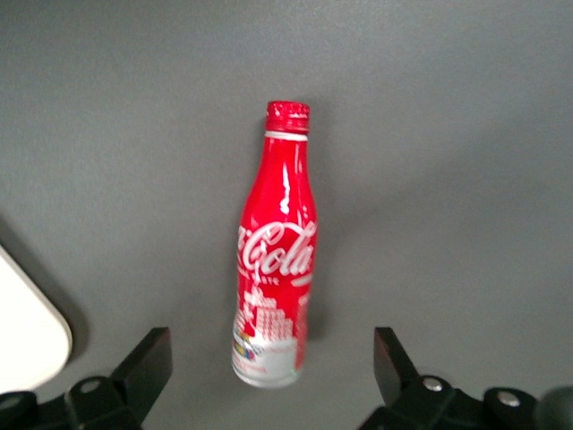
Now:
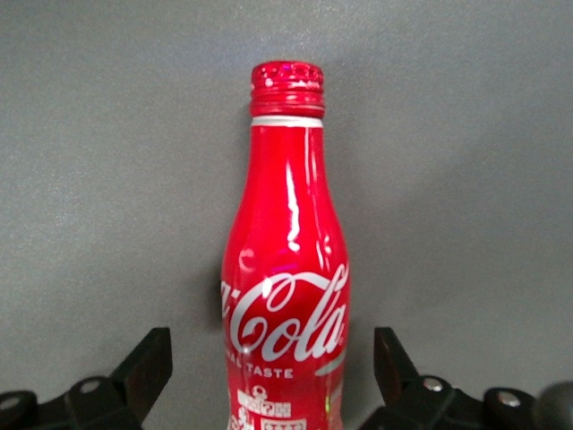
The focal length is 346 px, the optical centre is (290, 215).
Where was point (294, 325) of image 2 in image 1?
[281, 253]
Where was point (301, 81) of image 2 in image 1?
[295, 114]
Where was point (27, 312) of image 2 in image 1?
[109, 242]
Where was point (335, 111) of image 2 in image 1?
[316, 127]
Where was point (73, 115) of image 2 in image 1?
[151, 117]
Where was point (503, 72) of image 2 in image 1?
[429, 109]
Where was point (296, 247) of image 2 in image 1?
[287, 209]
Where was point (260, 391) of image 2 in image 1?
[258, 290]
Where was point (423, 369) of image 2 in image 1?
[365, 302]
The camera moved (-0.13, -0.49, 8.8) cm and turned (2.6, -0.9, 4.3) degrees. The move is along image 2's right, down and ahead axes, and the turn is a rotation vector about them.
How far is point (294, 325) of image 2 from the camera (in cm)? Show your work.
Same point in image 1: (281, 253)
Lens distortion: small
With the camera's turn undone = (281, 253) rotated by (-2.6, 0.9, -4.3) degrees = (290, 269)
Shift in y = 269 - 325 = -56 px
Pixels from centre = 269 - 215 = 54 px
Depth = (focal length · move down - pixels from centre · move ahead) / shift = (346 · (-0.49) - 54 · 8.8) / (-56) = (-169.54 - 475.2) / (-56) = -644.74 / (-56) = 11.5 cm
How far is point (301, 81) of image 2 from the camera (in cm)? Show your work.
Same point in image 1: (295, 114)
Lens distortion: small
With the camera's turn undone = (295, 114) rotated by (-2.6, 0.9, -4.3) degrees = (293, 131)
Shift in y = 131 - 81 = 50 px
Pixels from centre = 131 - 215 = -84 px
Depth = (focal length · move down - pixels from centre · move ahead) / shift = (346 · (-0.49) - (-84) · 8.8) / 50 = (-169.54 - (-739.2)) / 50 = 569.66 / 50 = 11.4 cm
